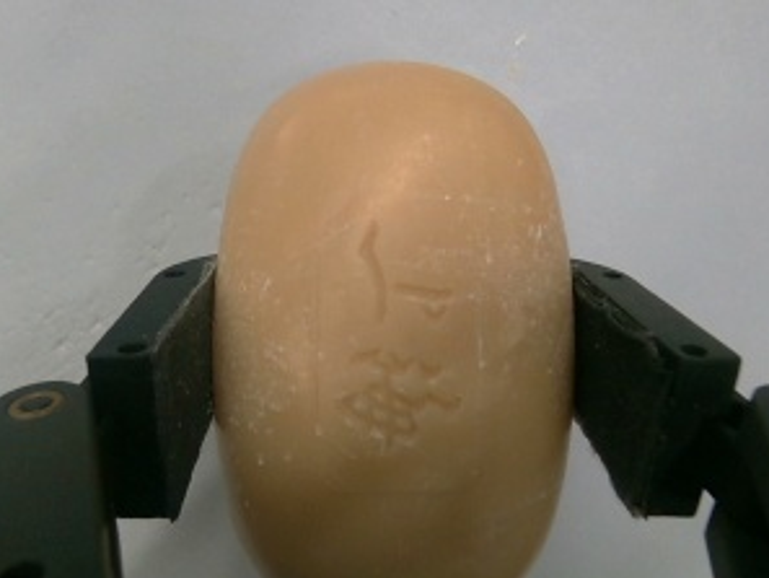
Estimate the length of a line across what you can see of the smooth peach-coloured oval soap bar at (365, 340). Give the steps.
True span ≈ 5.6 cm
Edge pixels: (216, 340), (570, 340)
Apparent span = 570 − 216 = 354 px
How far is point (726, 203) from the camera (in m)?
0.134
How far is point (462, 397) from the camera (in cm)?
7.8
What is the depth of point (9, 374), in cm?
12.4
